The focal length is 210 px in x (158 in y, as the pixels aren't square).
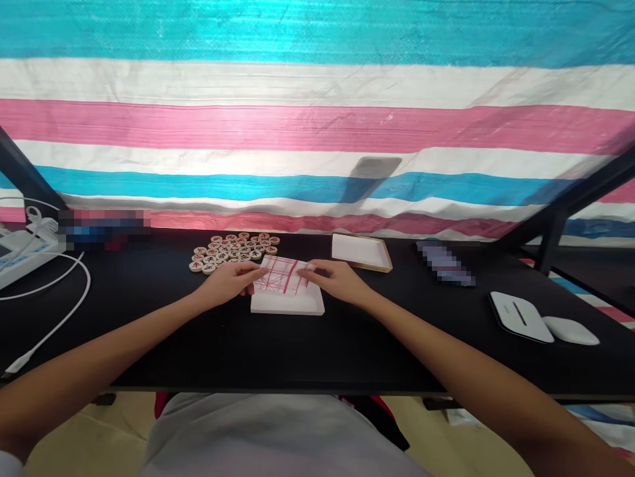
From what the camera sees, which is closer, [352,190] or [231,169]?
[231,169]

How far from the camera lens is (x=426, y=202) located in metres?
0.540

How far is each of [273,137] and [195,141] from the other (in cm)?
12.3

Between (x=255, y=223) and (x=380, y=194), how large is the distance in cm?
29.0

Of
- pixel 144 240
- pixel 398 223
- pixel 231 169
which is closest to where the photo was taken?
pixel 231 169

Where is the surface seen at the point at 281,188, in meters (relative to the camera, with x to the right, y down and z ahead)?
(-0.070, -0.129, 0.404)

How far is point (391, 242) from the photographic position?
67.7 cm

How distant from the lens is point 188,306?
0.242 metres

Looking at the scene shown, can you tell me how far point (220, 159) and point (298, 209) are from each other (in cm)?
20.0

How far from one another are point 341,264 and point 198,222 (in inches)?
14.42

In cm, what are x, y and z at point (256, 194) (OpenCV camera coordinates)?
(-12.1, -11.6, 40.5)

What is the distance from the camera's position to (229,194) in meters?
0.397

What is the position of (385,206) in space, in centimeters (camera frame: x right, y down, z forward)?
(14.2, -9.4, 52.2)

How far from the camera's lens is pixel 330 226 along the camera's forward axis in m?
0.552

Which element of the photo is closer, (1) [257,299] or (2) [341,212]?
(1) [257,299]

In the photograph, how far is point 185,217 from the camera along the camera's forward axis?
17.66 inches

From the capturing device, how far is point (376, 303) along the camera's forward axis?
0.330m

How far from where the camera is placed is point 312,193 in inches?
17.02

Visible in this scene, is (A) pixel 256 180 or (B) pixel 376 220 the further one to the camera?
(B) pixel 376 220

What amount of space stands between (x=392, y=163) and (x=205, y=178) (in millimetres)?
328

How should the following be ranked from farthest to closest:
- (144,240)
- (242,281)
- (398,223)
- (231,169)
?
(398,223) → (144,240) → (231,169) → (242,281)

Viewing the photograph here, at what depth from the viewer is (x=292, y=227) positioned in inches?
20.99

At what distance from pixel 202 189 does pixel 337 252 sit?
0.334m
